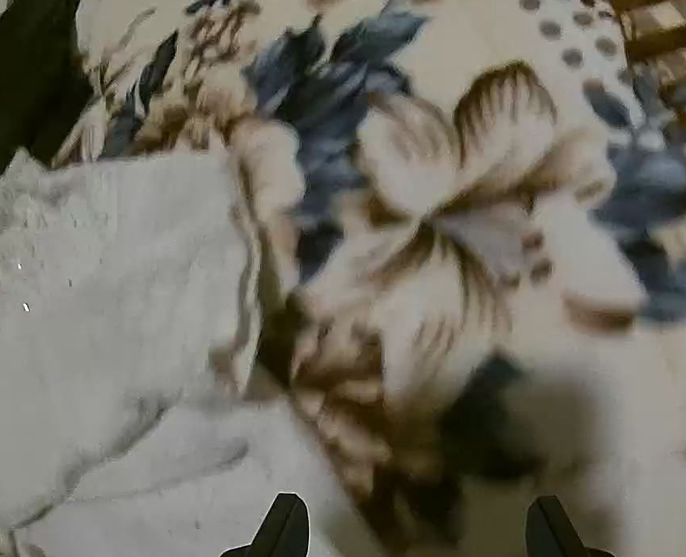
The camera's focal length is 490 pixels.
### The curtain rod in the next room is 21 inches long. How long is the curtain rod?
The curtain rod is 21 inches long.

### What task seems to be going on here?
It looks like the gripper may be about to handle or fold the pale cloth.

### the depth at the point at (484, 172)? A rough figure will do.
About 0.19 m.

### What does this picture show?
A two-fingered gripper is held over a floral-patterned fabric surface with a piece of pale cloth lying on the left.

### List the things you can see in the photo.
A pale cloth, a fabric surface with a flower and leaf print, a dark area at the upper left, and two dark gripper tips.

